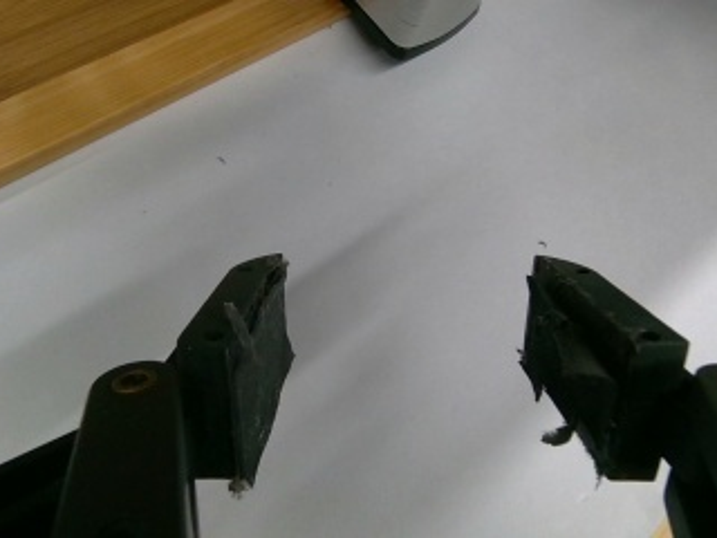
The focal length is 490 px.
Behind the spot at pixel (359, 252), at a greater camera distance, sits the spot at pixel (628, 59), by 5.5 cm.
The vector from the spot at pixel (628, 59) to the spot at pixel (359, 252) has a length of 17.4 cm.
The spot at pixel (478, 193) appears at a camera distance of 19.9 cm.
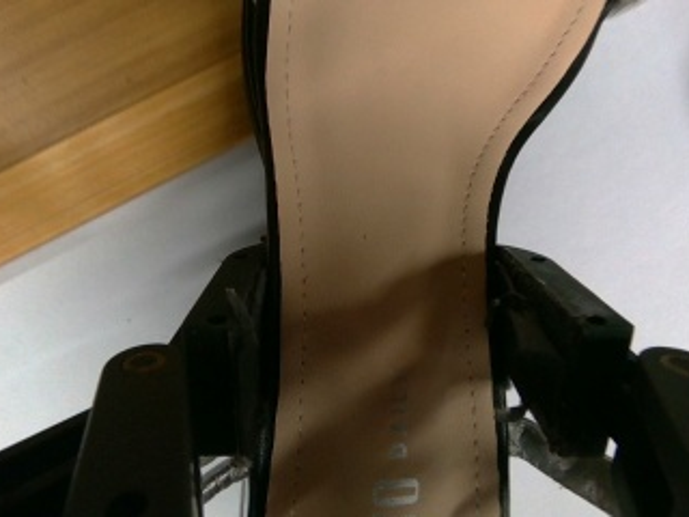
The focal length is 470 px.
The vector from the spot at pixel (39, 138) to the spot at pixel (524, 203) has a length of 13.8 cm.
The spot at pixel (37, 20) appears at a camera distance of 12.2 cm.
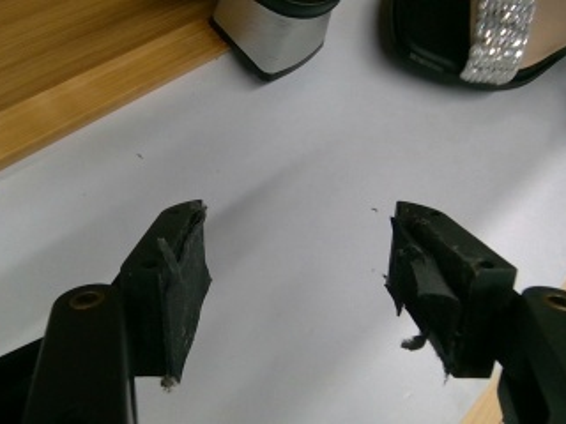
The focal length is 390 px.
The vector from the spot at pixel (517, 48) to the spot at pixel (446, 129) has a length of 6.0 cm.
The spot at pixel (103, 168) appears at a camera distance of 18.5 cm.
